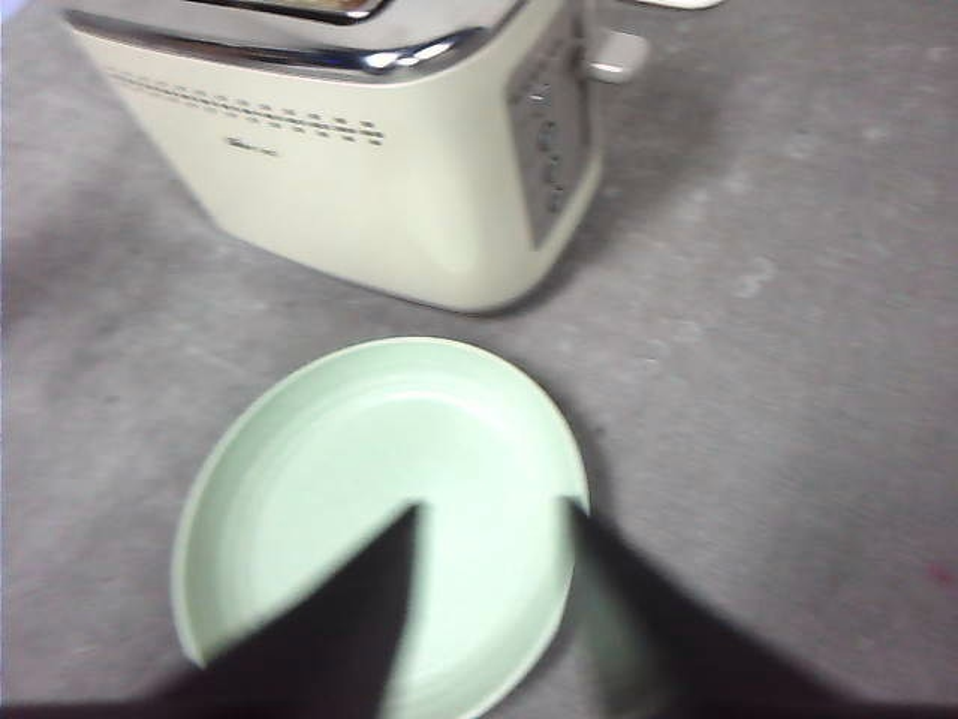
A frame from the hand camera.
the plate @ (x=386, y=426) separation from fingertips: 257 millimetres
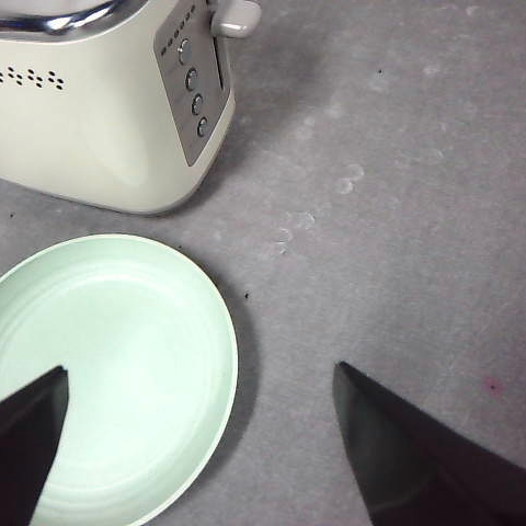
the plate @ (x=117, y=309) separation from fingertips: 247 millimetres
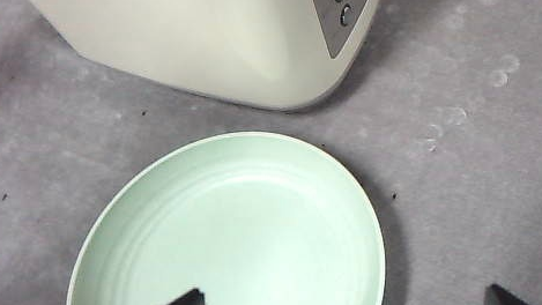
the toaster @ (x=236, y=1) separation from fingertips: 214 millimetres
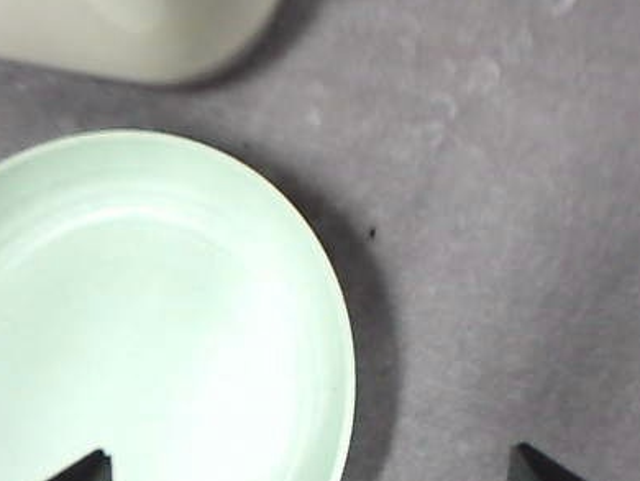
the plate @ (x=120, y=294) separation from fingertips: 191 millimetres
